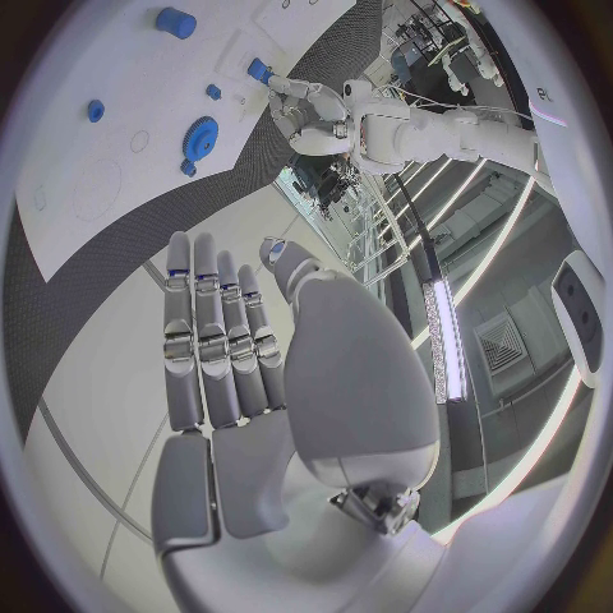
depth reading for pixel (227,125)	22.5 centimeters.
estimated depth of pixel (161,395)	86.9 centimeters.
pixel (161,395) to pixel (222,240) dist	98.8 centimeters.
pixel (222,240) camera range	120.7 centimeters.
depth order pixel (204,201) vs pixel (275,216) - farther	Pixel (275,216).
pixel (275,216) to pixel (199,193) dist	113.1 centimeters.
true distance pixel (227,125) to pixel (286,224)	124.6 centimeters.
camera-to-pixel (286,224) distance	143.0 centimeters.
